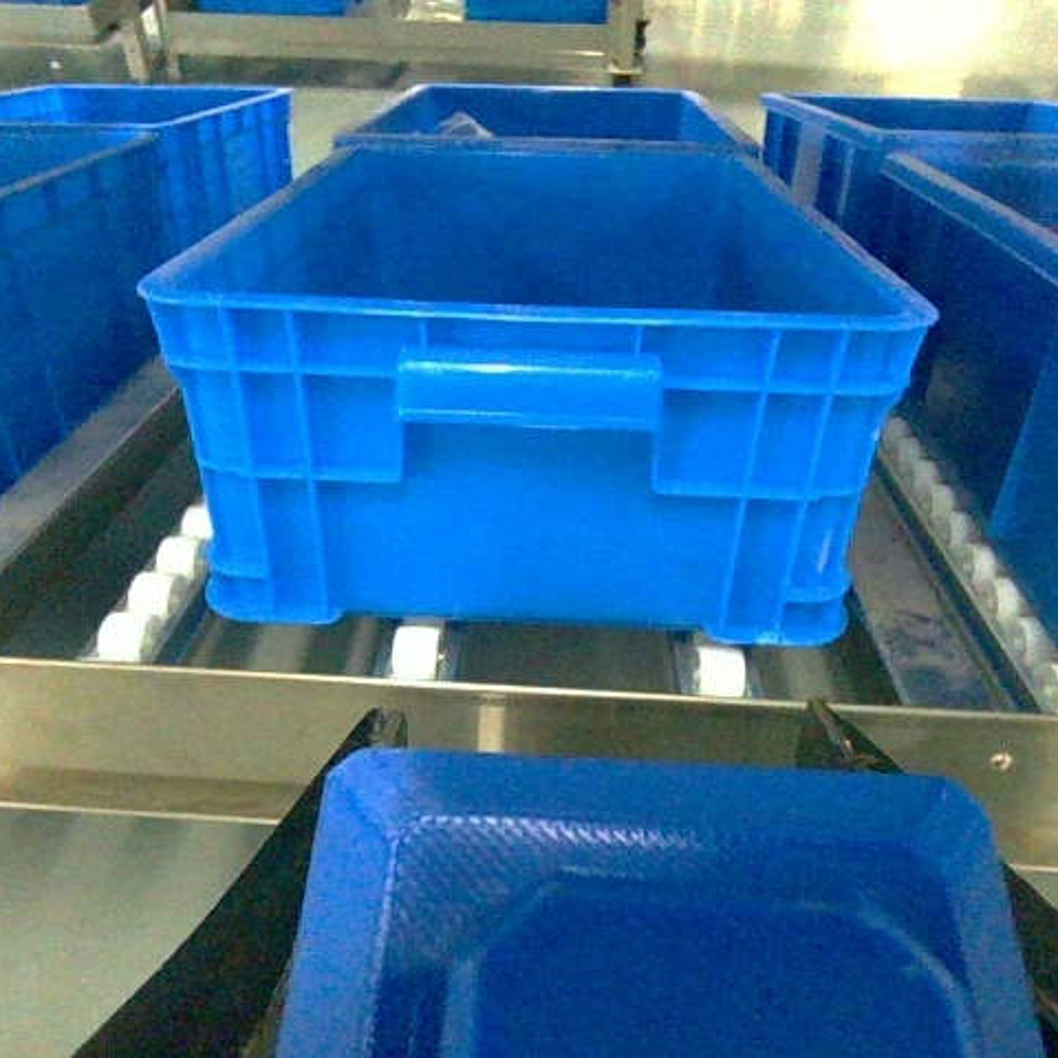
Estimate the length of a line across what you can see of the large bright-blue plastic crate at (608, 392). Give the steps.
Real size ≈ 29.0 cm
Endpoints: (178, 374), (891, 404)
Size in pixels = √((891 - 178)² + (404 - 374)²) = 714 px
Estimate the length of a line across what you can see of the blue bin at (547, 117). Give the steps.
Real size ≈ 34.3 cm
Endpoints: (374, 115), (728, 121)
Size in pixels = √((728 - 374)² + (121 - 115)²) = 354 px
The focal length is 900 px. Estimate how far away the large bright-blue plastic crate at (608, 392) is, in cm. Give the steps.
Depth = focal length × real size / size in pixels = 900 × 29.0 / 714 = 36.6 cm
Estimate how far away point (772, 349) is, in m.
0.34
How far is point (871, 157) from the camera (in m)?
0.73
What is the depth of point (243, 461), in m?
0.38
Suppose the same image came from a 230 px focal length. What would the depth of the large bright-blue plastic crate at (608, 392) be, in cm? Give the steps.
Depth = focal length × real size / size in pixels = 230 × 29.0 / 714 = 9.3 cm
